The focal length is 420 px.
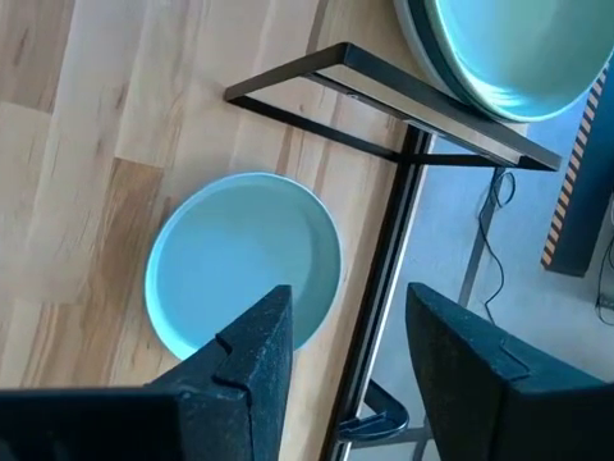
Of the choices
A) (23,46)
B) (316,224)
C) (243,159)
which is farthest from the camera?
(316,224)

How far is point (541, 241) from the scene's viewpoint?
2151 mm

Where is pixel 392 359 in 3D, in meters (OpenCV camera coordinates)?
(0.361, 0.545, 1.753)

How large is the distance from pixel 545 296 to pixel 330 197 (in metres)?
2.30

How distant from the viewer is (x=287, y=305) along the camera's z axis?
9.1 centimetres

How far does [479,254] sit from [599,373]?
5.737 feet

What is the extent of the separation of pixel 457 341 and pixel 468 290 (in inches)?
78.87

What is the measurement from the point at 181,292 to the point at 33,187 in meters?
0.14

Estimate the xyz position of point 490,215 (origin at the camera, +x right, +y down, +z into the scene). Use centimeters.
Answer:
(84.8, -6.8, 190.2)

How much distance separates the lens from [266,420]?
0.229 ft

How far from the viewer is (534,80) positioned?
276mm

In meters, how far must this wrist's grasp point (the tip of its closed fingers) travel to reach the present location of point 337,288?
0.32

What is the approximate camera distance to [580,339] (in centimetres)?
258.2

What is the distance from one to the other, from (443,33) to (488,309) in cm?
205.7

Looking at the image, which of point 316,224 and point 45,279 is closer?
point 45,279

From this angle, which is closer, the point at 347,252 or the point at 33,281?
the point at 33,281

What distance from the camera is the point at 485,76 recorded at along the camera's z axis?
0.26m

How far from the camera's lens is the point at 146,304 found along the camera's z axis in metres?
0.33

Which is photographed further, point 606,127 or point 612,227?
point 612,227

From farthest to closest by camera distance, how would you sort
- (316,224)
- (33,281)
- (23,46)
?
(316,224), (33,281), (23,46)

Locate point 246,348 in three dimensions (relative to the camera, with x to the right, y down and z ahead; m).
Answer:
(-0.010, 0.020, 0.069)

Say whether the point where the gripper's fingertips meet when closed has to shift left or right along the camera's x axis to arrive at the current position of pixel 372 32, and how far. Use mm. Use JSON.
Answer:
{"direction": "right", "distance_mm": 26}

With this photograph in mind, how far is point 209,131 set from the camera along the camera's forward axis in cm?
34.9

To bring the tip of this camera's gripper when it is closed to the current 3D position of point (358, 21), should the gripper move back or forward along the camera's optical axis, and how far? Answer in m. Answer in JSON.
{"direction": "forward", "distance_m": 0.123}

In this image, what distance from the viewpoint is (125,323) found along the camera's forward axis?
13.61 inches

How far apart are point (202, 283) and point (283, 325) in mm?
304

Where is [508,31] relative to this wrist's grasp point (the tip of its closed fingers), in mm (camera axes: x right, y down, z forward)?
(121, -150, 162)
